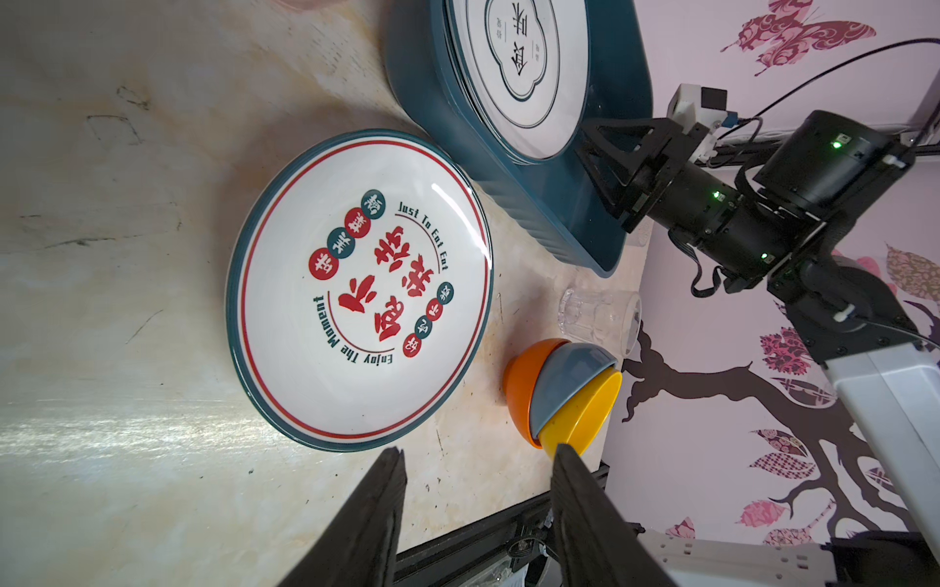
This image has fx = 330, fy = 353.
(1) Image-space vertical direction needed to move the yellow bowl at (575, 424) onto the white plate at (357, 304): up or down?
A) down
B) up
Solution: B)
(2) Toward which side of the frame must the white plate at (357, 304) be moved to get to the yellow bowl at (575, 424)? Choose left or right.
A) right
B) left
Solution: A)
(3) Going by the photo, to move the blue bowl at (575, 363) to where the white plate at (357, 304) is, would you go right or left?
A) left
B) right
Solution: A)
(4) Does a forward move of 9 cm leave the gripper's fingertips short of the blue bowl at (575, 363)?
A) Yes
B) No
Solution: A)
